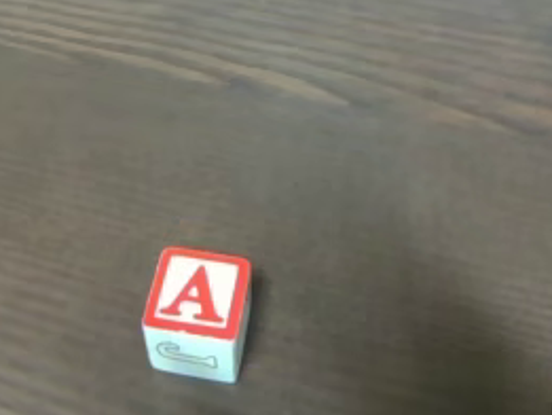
Q: For my lab report, what is the width of the block at pixel 195,322? Report lengths in centimeters.
A: Close to 3.2 cm.
